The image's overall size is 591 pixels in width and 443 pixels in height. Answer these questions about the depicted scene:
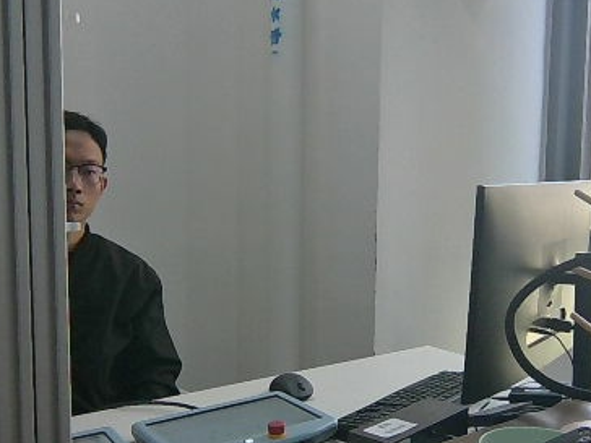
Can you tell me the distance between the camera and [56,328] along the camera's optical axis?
66.5 cm

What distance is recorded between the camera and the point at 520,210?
3.712ft

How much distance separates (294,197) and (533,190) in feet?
5.385

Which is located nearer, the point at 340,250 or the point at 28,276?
the point at 28,276

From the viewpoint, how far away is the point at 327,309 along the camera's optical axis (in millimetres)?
2693

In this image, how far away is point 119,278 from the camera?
183.3 cm

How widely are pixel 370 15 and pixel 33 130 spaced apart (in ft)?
6.615

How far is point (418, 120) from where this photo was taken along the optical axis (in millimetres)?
2613

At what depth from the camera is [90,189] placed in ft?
5.861

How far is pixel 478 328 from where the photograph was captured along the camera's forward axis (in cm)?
105.8

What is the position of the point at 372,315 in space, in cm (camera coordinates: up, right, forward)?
(-31.8, 26.0, 252.6)

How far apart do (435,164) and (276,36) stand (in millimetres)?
730

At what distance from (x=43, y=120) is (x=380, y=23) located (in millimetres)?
1978

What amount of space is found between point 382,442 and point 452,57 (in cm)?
189.9

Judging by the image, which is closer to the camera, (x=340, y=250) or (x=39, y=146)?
(x=39, y=146)

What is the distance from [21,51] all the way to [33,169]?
9.6 centimetres

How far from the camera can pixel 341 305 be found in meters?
2.639

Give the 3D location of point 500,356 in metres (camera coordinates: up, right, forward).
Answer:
(-0.204, 0.311, 1.120)

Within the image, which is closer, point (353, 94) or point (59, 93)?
point (59, 93)

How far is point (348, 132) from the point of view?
8.504ft

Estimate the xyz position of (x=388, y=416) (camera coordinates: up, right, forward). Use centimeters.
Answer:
(-31.6, 15.1, 120.7)
